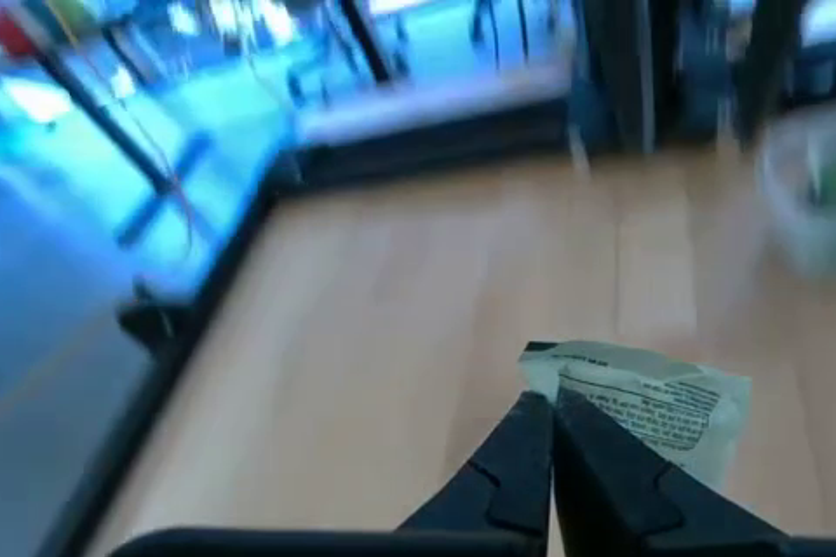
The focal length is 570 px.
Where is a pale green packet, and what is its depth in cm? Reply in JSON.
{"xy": [676, 401], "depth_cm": 11.0}
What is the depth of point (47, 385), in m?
1.955
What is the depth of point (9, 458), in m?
1.772
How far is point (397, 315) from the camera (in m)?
0.408
